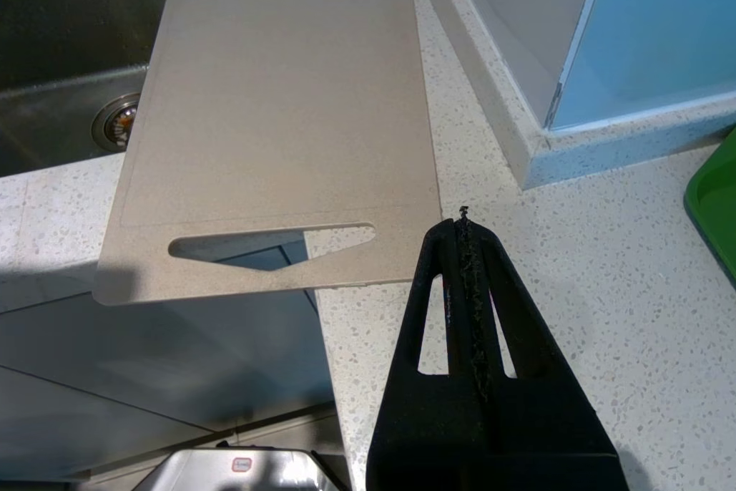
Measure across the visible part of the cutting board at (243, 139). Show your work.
Actual size: about 24.5 cm
Edge pixels: (128, 149), (429, 125)
Size in the image = sqrt((429 - 128)^2 + (149 - 125)^2) = 302 px
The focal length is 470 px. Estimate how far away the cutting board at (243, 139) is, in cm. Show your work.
Distance from the camera = focal length * actual size / size in the image = 470 * 24.5 / 302 = 38.1 cm
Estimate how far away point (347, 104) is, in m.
0.39
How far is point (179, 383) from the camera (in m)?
0.61
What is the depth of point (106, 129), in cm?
68.0
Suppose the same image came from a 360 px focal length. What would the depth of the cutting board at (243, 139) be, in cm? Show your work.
Distance from the camera = focal length * actual size / size in the image = 360 * 24.5 / 302 = 29.2 cm
